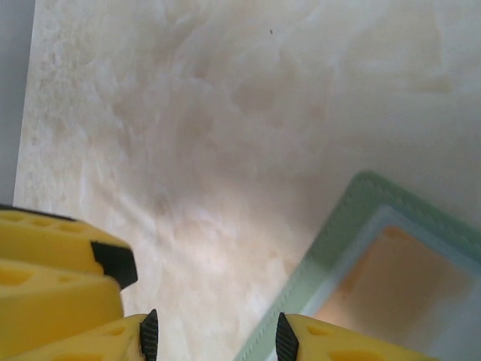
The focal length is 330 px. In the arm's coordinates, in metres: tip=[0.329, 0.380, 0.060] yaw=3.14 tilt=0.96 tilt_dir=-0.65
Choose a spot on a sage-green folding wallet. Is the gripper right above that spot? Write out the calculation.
Sage-green folding wallet: pixel (414, 302)
Going straight down, the gripper lands at: (308, 304)
Gap right in the image ≈ 0.037 m
Gap up in the image ≈ 0.006 m
Image right, in the arm's axes = (cos(yaw), sin(yaw)) = (cos(3.14), sin(3.14)) = (-1.000, 0.002)
Image up, in the arm's axes = (-sin(yaw), cos(yaw)) = (-0.002, -1.000)
Move = gap right × image right + gap up × image up = 0.037 × (-1.000, 0.002) + 0.006 × (-0.002, -1.000) = (-0.037, -0.006) m
New position = tip + move = (0.329, 0.380) + (-0.037, -0.006) = (0.292, 0.374) m
Distance to move = √((-0.037)² + (-0.006)²) = 0.037 m
Lined up (within 0.02 m)? 0.037 ≥ 0.02, so no
